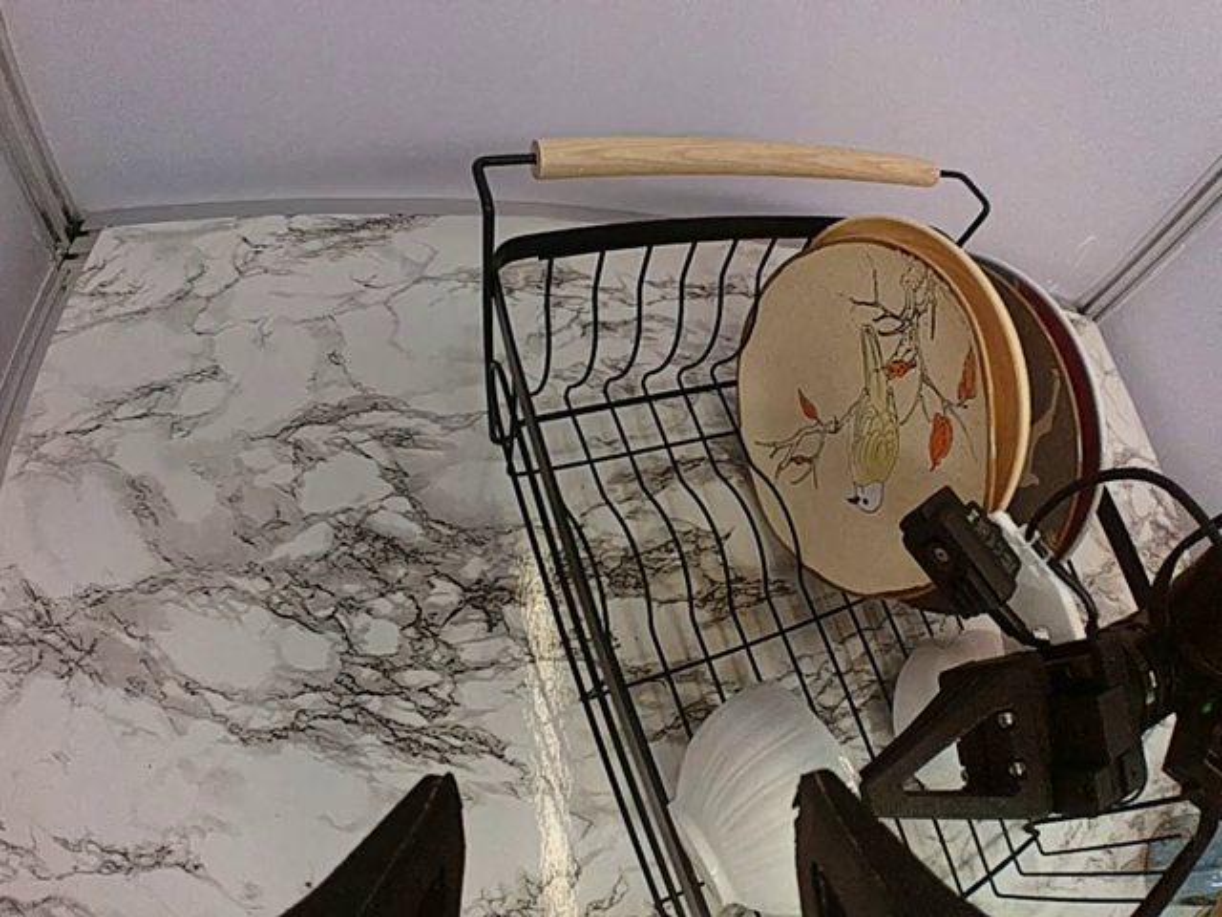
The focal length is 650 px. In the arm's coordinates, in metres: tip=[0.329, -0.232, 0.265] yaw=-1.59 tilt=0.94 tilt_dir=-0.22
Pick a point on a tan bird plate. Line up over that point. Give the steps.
Tan bird plate: pixel (884, 396)
Where the gripper would land: (511, 793)
Gap right in the picture ≈ 0.164 m
Gap up in the picture ≈ 0.180 m
Picture right, in the arm's axes = (cos(yaw), sin(yaw)) = (cos(-1.59), sin(-1.59)) = (-0.019, -1.000)
Picture up, in the arm's axes = (-sin(yaw), cos(yaw)) = (1.000, -0.019)
Move = gap right × picture right + gap up × picture up = 0.164 × (-0.019, -1.000) + 0.180 × (1.000, -0.019) = (0.177, -0.167) m
Goal = tip + move = (0.329, -0.232) + (0.177, -0.167) = (0.506, -0.399) m
Length of the move = √(0.177² + (-0.167)²) = 0.243 m
Already lined up (within 0.02 m)? 0.243 ≥ 0.02, so no
